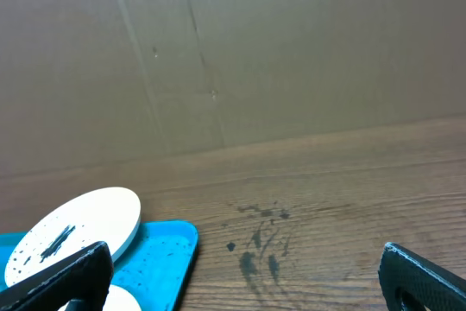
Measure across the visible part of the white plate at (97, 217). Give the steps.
True size ≈ 19.2 cm
Edge pixels: (16, 246), (139, 217)
Size in pixels = √((139 − 16)² + (246 − 217)²) = 126 px
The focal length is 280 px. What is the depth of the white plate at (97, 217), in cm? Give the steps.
Depth = focal length × true size ÷ size in pixels = 280 × 19.2 ÷ 126 = 42.7 cm
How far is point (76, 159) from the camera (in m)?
0.726
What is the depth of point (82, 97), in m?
0.645
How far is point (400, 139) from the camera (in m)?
0.511
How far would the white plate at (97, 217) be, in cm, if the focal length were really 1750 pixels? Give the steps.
Depth = focal length × true size ÷ size in pixels = 1750 × 19.2 ÷ 126 = 266.7 cm
